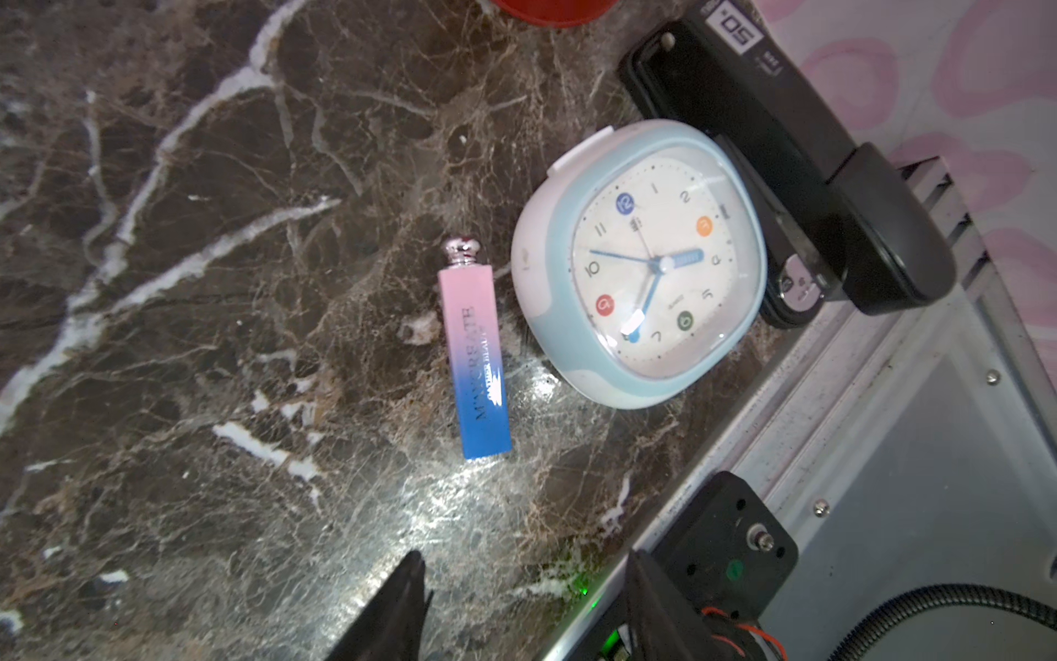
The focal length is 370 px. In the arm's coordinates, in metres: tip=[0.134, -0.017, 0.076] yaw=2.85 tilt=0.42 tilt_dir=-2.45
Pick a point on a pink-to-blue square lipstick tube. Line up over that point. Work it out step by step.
Pink-to-blue square lipstick tube: pixel (468, 290)
Where the gripper would land: (494, 453)
Gap right in the picture ≈ -0.009 m
Gap up in the picture ≈ 0.059 m
Picture right, in the arm's axes = (cos(yaw), sin(yaw)) = (cos(2.85), sin(2.85)) = (-0.958, 0.287)
Picture up, in the arm's axes = (-sin(yaw), cos(yaw)) = (-0.287, -0.958)
Move = gap right · picture right + gap up · picture up = -0.009 · (-0.958, 0.287) + 0.059 · (-0.287, -0.958) = (-0.008, -0.059) m
Target = tip + move = (0.134, -0.017) + (-0.008, -0.059) = (0.126, -0.076) m
Distance to move = √((-0.008)² + (-0.059)²) = 0.060 m
Lined up to begin with (within 0.02 m)? 0.060 ≥ 0.02, so no
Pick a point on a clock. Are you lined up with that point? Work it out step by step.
Clock: pixel (640, 263)
Where the gripper would land: (494, 453)
Gap right in the picture ≈ 0.058 m
Gap up in the picture ≈ 0.070 m
Picture right, in the arm's axes = (cos(yaw), sin(yaw)) = (cos(2.85), sin(2.85)) = (-0.958, 0.287)
Picture up, in the arm's axes = (-sin(yaw), cos(yaw)) = (-0.287, -0.958)
Move = gap right · picture right + gap up · picture up = 0.058 · (-0.958, 0.287) + 0.070 · (-0.287, -0.958) = (-0.076, -0.050) m
Target = tip + move = (0.134, -0.017) + (-0.076, -0.050) = (0.058, -0.067) m
Distance to move = √((-0.076)² + (-0.050)²) = 0.091 m
Lined up (within 0.02 m)? 0.091 ≥ 0.02, so no
